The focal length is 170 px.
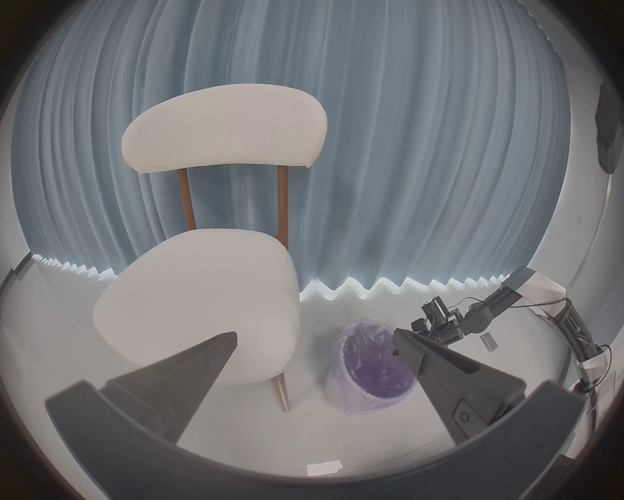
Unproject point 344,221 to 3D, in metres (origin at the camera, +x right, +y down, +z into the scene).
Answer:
(0.142, -0.123, 0.710)

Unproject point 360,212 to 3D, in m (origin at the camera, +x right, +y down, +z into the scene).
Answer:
(0.198, -0.157, 0.665)

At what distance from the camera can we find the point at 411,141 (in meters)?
0.508

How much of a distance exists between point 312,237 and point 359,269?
13.43 inches

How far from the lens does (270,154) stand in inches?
13.70

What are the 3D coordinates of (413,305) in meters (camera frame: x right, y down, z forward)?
(0.580, 0.314, 0.846)

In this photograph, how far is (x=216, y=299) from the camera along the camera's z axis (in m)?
0.247

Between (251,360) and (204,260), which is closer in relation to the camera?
(251,360)

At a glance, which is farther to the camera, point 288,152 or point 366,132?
point 366,132

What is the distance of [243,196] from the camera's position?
57.4cm

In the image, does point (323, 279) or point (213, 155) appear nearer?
point (213, 155)

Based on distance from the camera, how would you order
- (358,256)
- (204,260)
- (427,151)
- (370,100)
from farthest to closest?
(358,256) > (427,151) > (370,100) > (204,260)

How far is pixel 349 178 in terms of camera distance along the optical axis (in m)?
0.597

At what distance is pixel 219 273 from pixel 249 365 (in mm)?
185

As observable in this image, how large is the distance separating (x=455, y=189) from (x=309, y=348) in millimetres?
974

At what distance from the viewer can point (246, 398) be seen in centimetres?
45.7

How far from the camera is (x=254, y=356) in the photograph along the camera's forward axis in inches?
7.32

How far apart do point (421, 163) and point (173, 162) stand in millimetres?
826

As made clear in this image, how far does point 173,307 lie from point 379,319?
84.7cm

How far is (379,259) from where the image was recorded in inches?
32.46

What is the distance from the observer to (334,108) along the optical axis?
0.454 metres

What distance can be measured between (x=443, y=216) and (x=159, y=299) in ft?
3.448

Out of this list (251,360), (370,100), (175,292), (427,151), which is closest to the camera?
(251,360)
